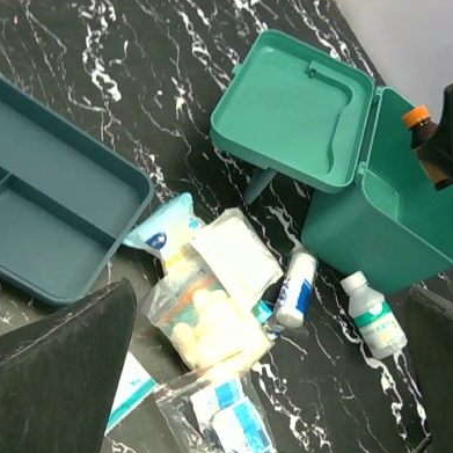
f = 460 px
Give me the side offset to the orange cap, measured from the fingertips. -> right 16.9cm
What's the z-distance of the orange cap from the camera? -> 53.0cm
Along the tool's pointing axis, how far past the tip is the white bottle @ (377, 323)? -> 17.4cm
